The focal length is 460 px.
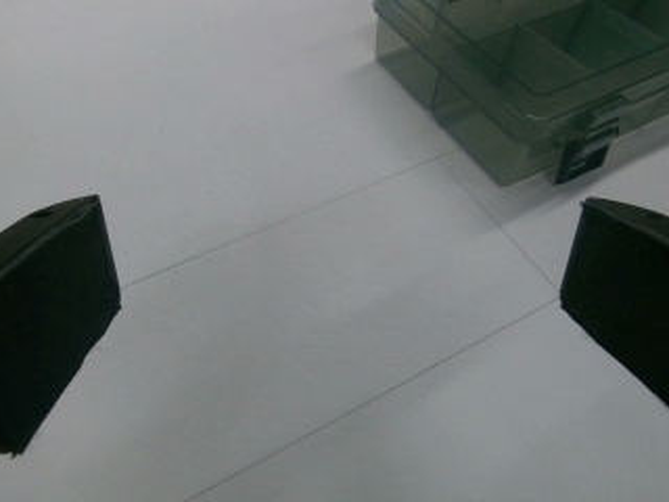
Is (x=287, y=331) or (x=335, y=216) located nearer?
(x=287, y=331)

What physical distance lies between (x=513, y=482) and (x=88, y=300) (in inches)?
6.01

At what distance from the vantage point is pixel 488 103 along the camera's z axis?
0.21 meters

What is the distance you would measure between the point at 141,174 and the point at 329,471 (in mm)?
172

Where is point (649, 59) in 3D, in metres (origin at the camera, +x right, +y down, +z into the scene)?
(0.145, -0.089, 0.217)

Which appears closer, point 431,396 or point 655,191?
point 431,396

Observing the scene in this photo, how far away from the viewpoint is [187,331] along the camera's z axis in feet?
0.62

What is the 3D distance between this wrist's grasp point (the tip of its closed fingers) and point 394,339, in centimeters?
9.4

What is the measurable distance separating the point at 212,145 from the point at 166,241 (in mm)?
65

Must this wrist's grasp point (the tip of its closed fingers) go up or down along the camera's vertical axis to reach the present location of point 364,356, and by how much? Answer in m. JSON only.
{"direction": "down", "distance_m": 0.047}

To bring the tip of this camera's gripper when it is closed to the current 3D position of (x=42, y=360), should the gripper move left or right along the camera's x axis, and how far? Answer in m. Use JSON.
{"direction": "left", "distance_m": 0.043}

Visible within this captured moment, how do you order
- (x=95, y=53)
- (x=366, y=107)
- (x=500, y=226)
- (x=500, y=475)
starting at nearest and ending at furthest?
1. (x=500, y=475)
2. (x=500, y=226)
3. (x=366, y=107)
4. (x=95, y=53)

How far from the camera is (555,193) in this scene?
0.23m

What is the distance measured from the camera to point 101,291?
0.08m

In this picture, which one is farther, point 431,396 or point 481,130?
point 481,130

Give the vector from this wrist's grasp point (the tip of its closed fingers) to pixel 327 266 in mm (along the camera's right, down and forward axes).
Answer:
(-2, 12, 99)

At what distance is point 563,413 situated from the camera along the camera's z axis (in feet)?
0.57

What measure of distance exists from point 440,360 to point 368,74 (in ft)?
0.60

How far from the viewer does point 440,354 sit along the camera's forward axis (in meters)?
0.19

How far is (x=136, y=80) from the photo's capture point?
276 millimetres

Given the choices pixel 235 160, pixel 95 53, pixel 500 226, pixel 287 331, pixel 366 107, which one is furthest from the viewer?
pixel 95 53

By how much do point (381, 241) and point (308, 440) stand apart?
94 millimetres

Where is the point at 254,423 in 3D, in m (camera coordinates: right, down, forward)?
(-0.030, 0.065, 0.169)

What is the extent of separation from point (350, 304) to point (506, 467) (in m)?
0.08

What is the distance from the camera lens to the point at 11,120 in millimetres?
255

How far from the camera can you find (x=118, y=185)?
230mm

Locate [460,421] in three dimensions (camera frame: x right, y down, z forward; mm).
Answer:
(47, 64, 172)
